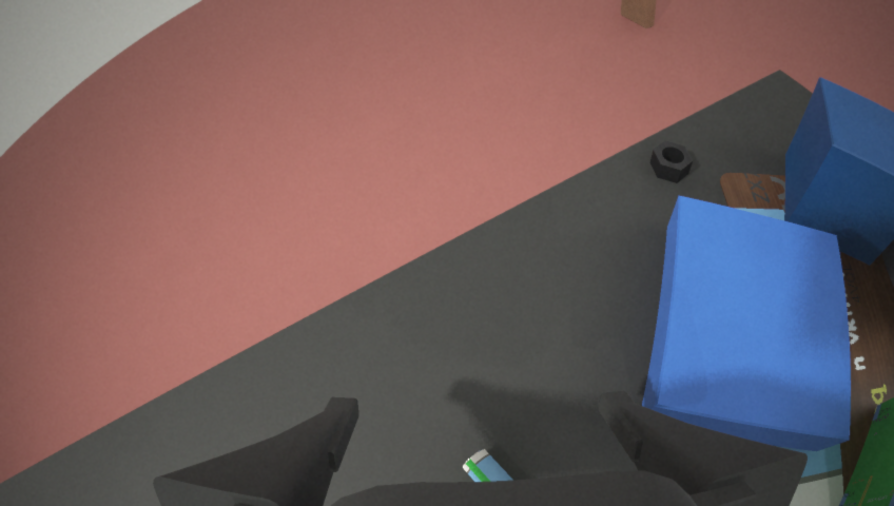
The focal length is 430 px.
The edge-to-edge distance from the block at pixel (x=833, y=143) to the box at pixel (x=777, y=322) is 1.5 cm.
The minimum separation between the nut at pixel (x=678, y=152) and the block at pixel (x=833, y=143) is 5.8 cm.
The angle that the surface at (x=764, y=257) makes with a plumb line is 90 degrees.
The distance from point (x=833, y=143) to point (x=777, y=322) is 8.1 cm.
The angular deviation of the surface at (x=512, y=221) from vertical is 90 degrees.
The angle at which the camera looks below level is 55 degrees.
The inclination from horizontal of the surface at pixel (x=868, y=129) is 0 degrees.
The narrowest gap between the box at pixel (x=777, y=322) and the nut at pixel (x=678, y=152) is 3.1 cm.
